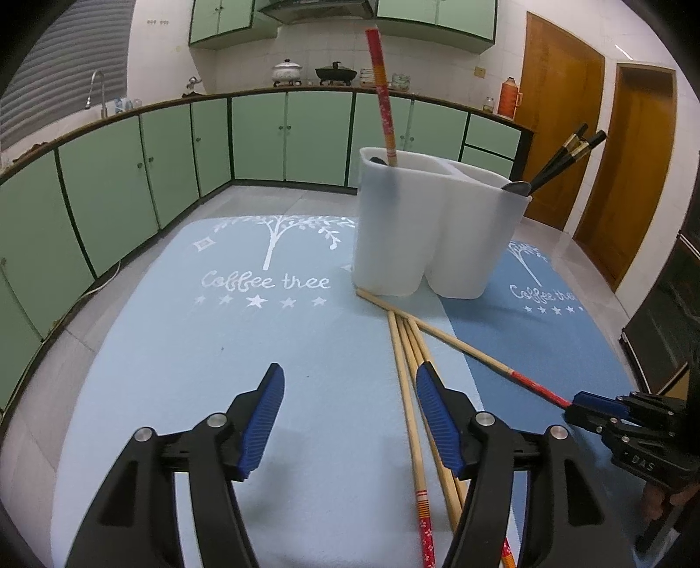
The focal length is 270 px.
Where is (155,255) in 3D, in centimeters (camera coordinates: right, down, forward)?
(-102.1, -21.7, 112.4)

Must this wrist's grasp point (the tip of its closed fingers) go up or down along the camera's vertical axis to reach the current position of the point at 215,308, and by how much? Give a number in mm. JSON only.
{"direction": "up", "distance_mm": 25}

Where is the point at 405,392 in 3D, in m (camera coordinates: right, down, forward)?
(0.038, 0.065, 0.173)

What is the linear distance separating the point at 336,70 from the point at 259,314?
76.97 inches

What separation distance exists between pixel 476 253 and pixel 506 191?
65 mm

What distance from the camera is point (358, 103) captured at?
137.6 cm

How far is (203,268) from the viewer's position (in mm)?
257

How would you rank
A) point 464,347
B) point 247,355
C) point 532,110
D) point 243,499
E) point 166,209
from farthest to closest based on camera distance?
point 532,110, point 166,209, point 464,347, point 247,355, point 243,499

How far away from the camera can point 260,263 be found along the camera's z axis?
26.9cm

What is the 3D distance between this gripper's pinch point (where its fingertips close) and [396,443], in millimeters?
66

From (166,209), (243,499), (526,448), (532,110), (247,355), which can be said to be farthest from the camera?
(532,110)

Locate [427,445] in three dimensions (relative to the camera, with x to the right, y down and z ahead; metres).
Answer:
(0.049, 0.094, 0.147)

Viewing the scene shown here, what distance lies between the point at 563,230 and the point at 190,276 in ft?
9.93

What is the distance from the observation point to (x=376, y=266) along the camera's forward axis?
228mm

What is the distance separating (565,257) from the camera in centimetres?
157.5

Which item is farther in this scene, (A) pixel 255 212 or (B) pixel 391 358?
(A) pixel 255 212

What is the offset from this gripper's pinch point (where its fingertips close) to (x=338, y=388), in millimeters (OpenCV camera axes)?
(-7, 27, 45)

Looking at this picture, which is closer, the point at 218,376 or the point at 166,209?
the point at 218,376

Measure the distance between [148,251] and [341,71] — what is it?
1.70 meters

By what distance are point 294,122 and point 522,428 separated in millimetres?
1951

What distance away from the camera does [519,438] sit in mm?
66

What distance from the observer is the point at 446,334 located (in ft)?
0.73

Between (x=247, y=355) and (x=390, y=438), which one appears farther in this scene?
(x=247, y=355)

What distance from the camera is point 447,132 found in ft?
4.54

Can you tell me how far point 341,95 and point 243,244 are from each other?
5.327ft

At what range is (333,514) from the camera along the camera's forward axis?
11.1 centimetres

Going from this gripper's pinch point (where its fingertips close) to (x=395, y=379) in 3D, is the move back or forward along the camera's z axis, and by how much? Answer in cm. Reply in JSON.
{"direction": "forward", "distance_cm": 5.3}
